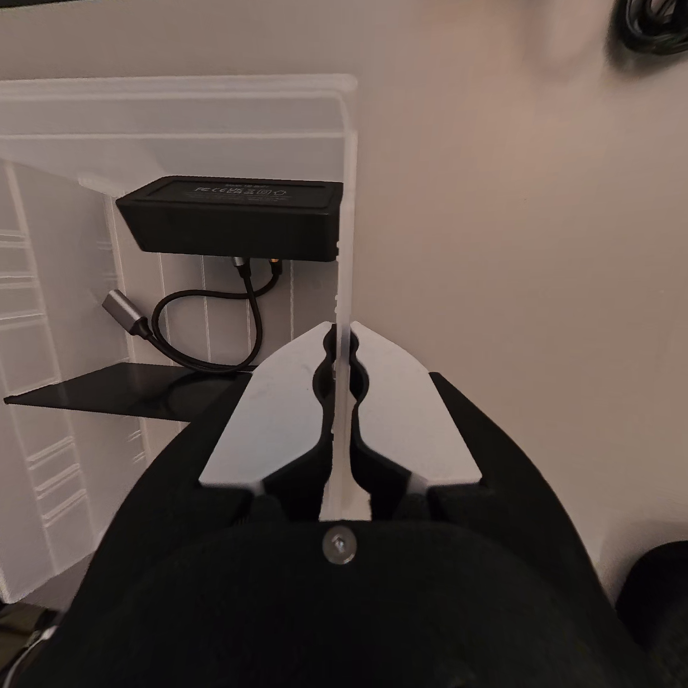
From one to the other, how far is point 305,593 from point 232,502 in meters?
0.024

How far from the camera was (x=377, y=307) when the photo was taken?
208mm

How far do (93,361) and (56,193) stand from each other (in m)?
0.113

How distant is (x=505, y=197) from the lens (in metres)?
0.179

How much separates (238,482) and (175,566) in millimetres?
18

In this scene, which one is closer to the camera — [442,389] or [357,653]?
[357,653]

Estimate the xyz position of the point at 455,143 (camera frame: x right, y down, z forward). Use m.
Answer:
(0.068, -0.122, 0.176)

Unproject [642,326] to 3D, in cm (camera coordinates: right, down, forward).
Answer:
(19.4, -1.1, 18.8)

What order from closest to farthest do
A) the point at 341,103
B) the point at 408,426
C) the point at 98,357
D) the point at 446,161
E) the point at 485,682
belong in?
the point at 485,682 → the point at 408,426 → the point at 341,103 → the point at 446,161 → the point at 98,357

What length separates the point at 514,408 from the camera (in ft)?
0.699

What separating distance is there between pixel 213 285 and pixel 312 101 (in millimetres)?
154

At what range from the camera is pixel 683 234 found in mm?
172

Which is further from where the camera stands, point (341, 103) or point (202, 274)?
point (202, 274)

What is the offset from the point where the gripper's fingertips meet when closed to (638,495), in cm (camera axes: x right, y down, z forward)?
(22.3, 12.2, 7.3)

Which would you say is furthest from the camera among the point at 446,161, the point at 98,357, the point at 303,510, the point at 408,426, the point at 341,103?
the point at 98,357

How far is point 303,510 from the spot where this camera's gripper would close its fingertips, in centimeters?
9.7

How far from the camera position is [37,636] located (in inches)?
15.30

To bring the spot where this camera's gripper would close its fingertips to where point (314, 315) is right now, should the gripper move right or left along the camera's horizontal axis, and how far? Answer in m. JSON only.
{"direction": "left", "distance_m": 0.021}

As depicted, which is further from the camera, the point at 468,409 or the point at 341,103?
the point at 341,103

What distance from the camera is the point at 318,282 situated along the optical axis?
207 millimetres

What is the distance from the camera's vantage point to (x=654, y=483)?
0.702 ft

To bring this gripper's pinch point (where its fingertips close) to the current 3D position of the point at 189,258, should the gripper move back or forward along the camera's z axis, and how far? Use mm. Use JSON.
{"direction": "forward", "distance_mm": 72}

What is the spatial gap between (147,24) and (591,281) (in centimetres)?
32.5

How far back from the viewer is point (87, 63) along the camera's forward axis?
0.192 m

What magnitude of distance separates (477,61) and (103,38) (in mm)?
236

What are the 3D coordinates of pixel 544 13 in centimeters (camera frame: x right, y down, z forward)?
(10.7, -17.7, 15.5)

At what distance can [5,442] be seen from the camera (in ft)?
0.563
